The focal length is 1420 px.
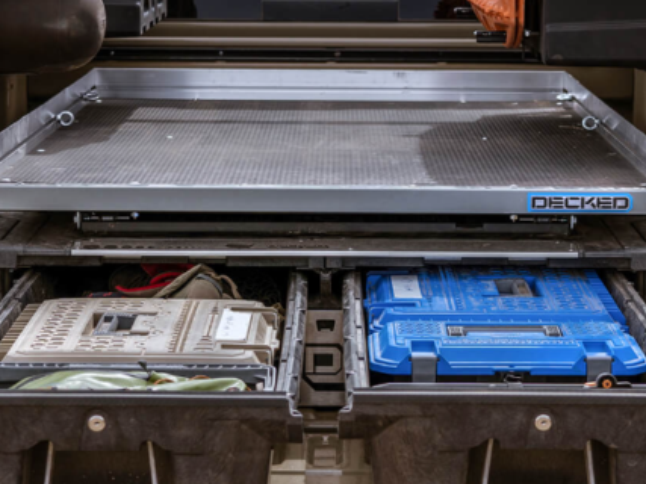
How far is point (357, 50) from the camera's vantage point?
4650 mm

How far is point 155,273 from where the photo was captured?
134 inches

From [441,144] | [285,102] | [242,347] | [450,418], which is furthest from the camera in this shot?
[285,102]

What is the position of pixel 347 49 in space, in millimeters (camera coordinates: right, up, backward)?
(80, 636, -4646)

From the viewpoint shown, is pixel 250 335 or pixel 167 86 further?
pixel 167 86

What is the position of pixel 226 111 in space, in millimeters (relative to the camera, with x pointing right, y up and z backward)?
(-298, 403, -4350)

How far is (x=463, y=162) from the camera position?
353cm

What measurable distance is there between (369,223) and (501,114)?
1.21 metres

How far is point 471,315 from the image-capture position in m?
2.99

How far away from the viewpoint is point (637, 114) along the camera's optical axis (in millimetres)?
4389

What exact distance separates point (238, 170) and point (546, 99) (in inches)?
57.4

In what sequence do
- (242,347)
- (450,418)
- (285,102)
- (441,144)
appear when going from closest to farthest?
1. (450,418)
2. (242,347)
3. (441,144)
4. (285,102)

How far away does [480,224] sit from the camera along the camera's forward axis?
3.23 metres

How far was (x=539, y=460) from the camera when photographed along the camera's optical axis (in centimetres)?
244

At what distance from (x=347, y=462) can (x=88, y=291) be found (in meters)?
1.02

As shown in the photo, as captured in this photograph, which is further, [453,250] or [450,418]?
[453,250]

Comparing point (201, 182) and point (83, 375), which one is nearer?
point (83, 375)

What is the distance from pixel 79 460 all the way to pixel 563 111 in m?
2.34

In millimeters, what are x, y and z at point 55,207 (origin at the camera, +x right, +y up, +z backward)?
(-584, 75, -3097)

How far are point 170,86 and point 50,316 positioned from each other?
1.68m

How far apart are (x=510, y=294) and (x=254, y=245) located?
579 millimetres

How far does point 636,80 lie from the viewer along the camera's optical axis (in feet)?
14.5

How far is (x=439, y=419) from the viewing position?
2.34 m
